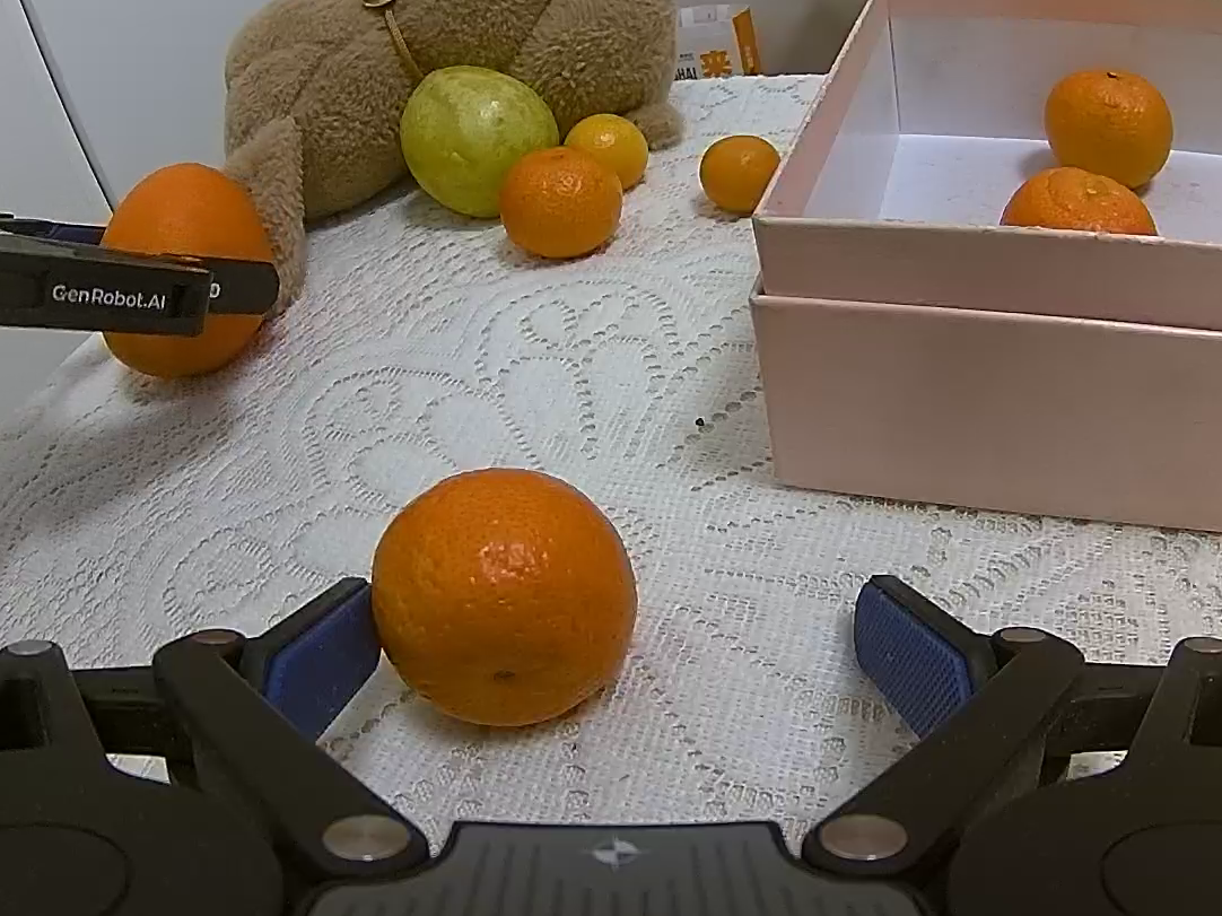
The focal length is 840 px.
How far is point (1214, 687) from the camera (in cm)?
7.2
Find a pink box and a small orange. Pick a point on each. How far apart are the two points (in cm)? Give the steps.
Pink box: pixel (953, 356), depth ≈ 14.6 cm
Small orange: pixel (502, 575), depth ≈ 11.6 cm
Difference across the image ≈ 8.4 cm
Depth difference = 14.6 − 11.6 = 3.0 cm
Straight-line distance = √(difference across the image² + depth difference²) = √(8.4² + 3.0²) = 8.9 cm
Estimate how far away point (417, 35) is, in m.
0.328
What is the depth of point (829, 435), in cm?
17.1
